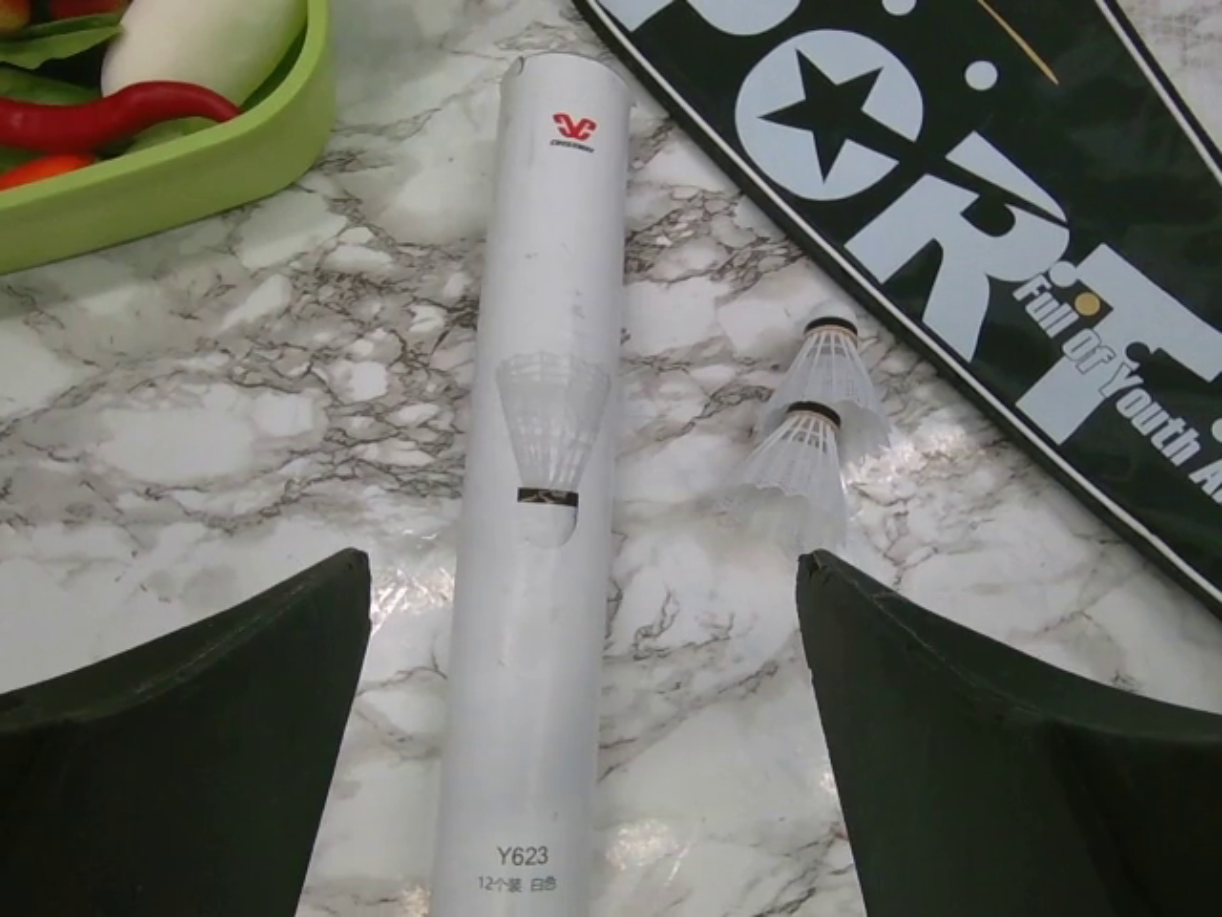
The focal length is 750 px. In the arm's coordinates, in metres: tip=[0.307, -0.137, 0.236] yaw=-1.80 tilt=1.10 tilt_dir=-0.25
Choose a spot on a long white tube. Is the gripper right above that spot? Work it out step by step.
Long white tube: pixel (520, 763)
Where the gripper would land: (592, 602)
Gap right in the picture: about -0.029 m
Gap up in the picture: about -0.062 m
Picture right, in the arm's axes = (cos(yaw), sin(yaw)) = (cos(-1.80), sin(-1.80)) = (-0.227, -0.974)
Picture up, in the arm's axes = (-sin(yaw), cos(yaw)) = (0.974, -0.227)
Move = gap right * picture right + gap up * picture up = -0.029 * (-0.227, -0.974) + (-0.062) * (0.974, -0.227) = (-0.054, 0.042) m
New position = tip + move = (0.307, -0.137) + (-0.054, 0.042) = (0.253, -0.095) m
Distance to move = sqrt((-0.054)^2 + 0.042^2) = 0.068 m
Lined up (within 0.02 m)? 0.068 >= 0.02, so no
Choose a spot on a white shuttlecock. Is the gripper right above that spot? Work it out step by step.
White shuttlecock: pixel (554, 396)
Where the gripper would land: (592, 602)
Gap right in the picture: about -0.016 m
Gap up in the picture: about 0.085 m
Picture right, in the arm's axes = (cos(yaw), sin(yaw)) = (cos(-1.80), sin(-1.80)) = (-0.227, -0.974)
Picture up, in the arm's axes = (-sin(yaw), cos(yaw)) = (0.974, -0.227)
Move = gap right * picture right + gap up * picture up = -0.016 * (-0.227, -0.974) + 0.085 * (0.974, -0.227) = (0.086, -0.004) m
New position = tip + move = (0.307, -0.137) + (0.086, -0.004) = (0.393, -0.141) m
Distance to move = sqrt(0.086^2 + (-0.004)^2) = 0.086 m
Lined up (within 0.02 m)? 0.086 >= 0.02, so no
